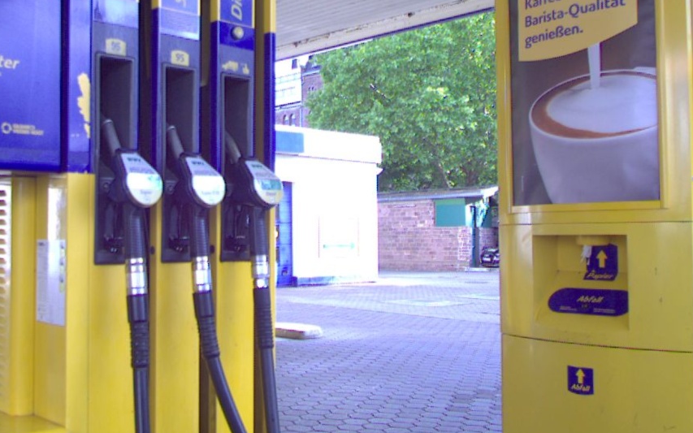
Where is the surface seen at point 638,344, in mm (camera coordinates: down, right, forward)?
(1686, 3929, 11903)

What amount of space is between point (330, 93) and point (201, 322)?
3267 cm

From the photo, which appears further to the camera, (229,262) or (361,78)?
(361,78)

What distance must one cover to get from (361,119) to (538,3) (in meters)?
35.9

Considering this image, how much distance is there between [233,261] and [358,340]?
1959mm

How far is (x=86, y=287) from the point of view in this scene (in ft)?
67.8

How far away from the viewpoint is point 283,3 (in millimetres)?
2000

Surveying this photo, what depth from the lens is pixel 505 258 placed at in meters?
3.98

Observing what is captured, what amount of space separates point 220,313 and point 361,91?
99.1 feet

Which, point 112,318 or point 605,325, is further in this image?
point 605,325

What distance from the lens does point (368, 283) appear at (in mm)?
24370

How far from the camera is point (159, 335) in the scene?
32.9 feet

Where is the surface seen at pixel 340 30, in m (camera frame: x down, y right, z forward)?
(-3.00, -0.13, 13.63)

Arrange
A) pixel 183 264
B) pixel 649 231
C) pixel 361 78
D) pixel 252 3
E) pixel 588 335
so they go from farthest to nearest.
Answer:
pixel 361 78, pixel 588 335, pixel 183 264, pixel 649 231, pixel 252 3

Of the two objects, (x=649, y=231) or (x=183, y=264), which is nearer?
(x=649, y=231)

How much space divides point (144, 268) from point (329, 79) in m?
27.2

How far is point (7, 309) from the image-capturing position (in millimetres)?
7944

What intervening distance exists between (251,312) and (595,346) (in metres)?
4.63

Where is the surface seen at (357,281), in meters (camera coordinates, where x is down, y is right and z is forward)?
(1.93, 0.27, 25.27)

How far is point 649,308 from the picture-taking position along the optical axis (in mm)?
18576

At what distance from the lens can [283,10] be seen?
200cm

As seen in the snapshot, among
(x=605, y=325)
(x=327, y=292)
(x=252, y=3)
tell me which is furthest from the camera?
(x=327, y=292)

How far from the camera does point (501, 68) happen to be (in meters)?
4.02
